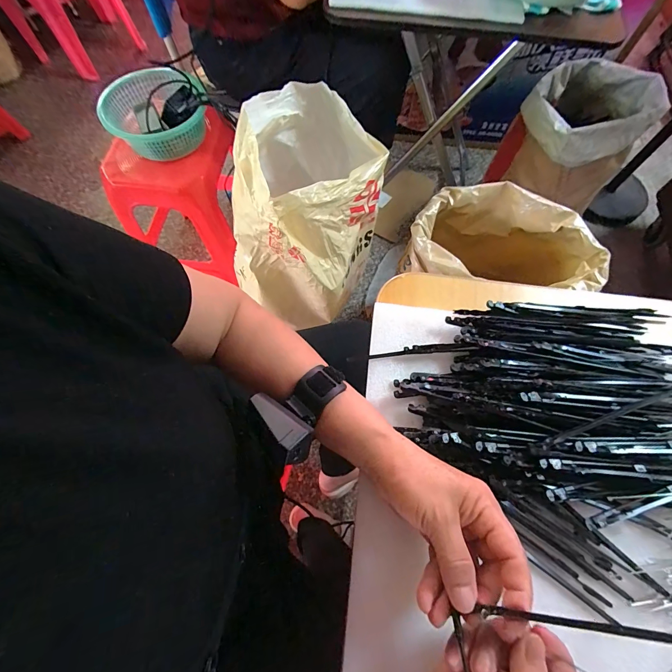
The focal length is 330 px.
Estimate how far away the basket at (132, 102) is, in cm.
79.9
